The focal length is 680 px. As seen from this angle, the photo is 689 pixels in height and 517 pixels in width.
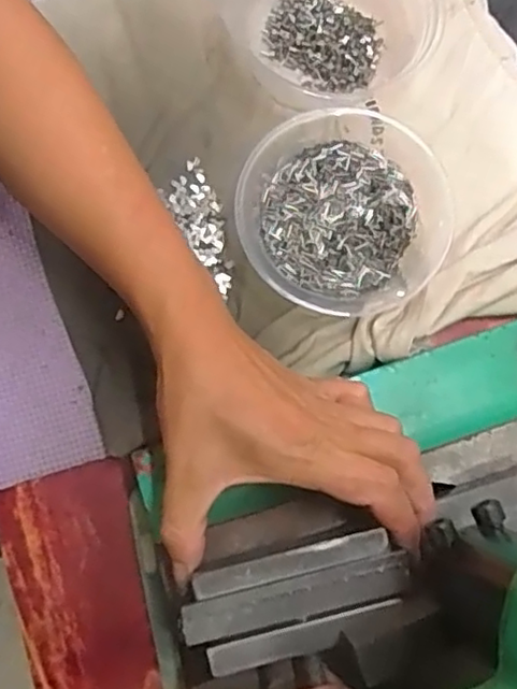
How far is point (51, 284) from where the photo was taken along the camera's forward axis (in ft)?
1.368

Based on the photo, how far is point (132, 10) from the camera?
0.446 meters

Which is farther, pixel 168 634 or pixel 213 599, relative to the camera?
pixel 168 634

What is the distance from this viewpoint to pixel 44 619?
0.403 meters

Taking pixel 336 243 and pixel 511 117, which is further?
pixel 511 117

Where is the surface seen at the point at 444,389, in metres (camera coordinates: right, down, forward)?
(0.099, 0.022, 0.376)

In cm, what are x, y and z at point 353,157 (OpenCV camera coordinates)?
(5.8, -11.6, 41.4)

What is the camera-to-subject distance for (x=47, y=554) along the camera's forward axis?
409mm

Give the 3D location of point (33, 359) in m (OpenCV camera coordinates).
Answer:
(-0.137, 0.009, 0.411)

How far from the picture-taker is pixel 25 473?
40.5 cm

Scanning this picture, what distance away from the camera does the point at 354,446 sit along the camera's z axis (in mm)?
314

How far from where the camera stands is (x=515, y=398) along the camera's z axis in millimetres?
378

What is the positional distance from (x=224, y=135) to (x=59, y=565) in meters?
0.280

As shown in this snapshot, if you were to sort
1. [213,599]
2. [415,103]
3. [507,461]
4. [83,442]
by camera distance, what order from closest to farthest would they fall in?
[213,599] < [507,461] < [83,442] < [415,103]

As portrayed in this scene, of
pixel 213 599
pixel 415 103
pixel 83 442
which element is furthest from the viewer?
pixel 415 103

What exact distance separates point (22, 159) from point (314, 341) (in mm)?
194

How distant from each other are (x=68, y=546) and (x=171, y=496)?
0.137 m

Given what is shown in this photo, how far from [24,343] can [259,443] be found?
7.38 inches

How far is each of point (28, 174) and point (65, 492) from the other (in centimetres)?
19.5

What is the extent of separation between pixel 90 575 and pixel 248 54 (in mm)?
347

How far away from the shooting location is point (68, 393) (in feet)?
1.344

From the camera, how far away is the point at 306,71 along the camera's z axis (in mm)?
447
